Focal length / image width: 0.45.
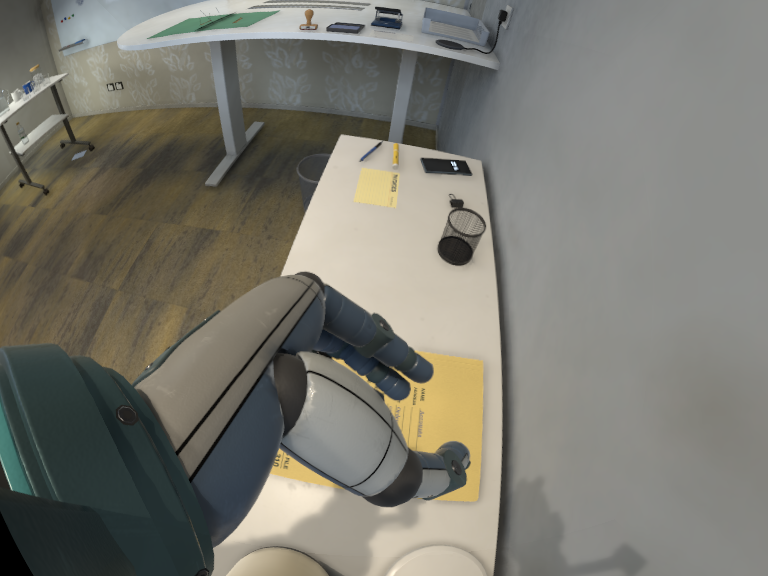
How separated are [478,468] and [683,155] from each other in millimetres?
513

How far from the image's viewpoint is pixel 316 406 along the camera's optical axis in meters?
0.08

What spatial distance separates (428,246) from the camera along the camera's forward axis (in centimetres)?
75.3

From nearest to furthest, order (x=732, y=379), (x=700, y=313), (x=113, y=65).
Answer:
(x=732, y=379) → (x=700, y=313) → (x=113, y=65)

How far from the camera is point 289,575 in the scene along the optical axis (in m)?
0.28

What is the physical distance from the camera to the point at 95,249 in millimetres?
1538

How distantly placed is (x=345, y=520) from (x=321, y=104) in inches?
111.94

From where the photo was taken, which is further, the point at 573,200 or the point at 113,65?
the point at 113,65

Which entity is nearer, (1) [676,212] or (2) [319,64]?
(1) [676,212]

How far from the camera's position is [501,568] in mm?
395

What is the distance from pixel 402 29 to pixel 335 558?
1.52 metres

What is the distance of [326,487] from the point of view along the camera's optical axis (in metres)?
0.45

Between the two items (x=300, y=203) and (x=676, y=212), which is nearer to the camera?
(x=676, y=212)

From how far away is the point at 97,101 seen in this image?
2388mm

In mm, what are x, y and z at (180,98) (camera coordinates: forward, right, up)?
(2469, -1909, 1777)

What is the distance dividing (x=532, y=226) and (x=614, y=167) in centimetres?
25.5

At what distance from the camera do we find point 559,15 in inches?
19.03

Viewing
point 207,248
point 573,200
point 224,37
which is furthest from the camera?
point 207,248

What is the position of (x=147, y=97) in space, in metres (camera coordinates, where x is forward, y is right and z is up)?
(2.429, -2.324, 1.872)

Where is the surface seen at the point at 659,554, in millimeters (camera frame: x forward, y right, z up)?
(157, 233, -225)

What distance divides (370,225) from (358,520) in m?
0.60

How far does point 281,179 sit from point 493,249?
161.4 cm

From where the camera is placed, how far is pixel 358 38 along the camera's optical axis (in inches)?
35.79
